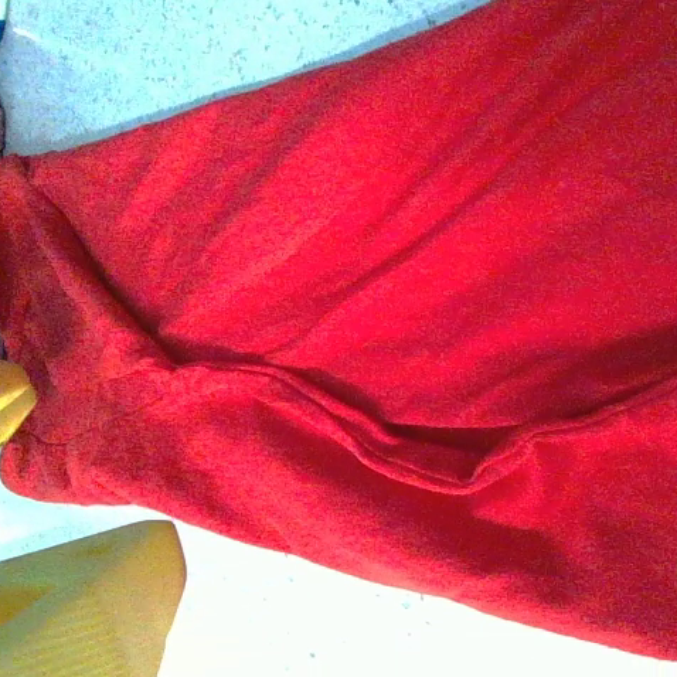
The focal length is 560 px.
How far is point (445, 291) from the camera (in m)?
0.193
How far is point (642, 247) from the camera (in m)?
0.156
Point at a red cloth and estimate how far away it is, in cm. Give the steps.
Location: (492, 300)
Endpoints: (420, 36), (420, 589)
Size in pixels = 589 − 36 = 553 px
Physical size ≈ 18.9 cm
Depth = focal length × physical size / size in pixels = 560 × 18.9 / 553 = 19.1 cm
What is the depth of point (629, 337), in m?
0.160
